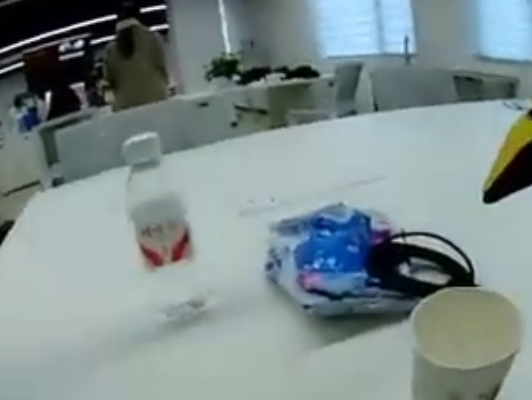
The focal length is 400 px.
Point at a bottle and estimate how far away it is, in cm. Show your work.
Pixel: (157, 214)
Endpoints: (135, 234), (188, 218)
Apparent size = sqrt((188 - 135)**2 + (234 - 218)**2) = 55 px
Actual size ~ 4.8 cm
Depth = focal length * actual size / apparent size = 400 * 4.8 / 55 = 34.9 cm
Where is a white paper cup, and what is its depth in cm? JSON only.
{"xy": [466, 331], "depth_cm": 22.7}
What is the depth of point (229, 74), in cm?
352.1
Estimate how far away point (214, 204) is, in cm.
65.5
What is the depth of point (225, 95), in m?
3.16
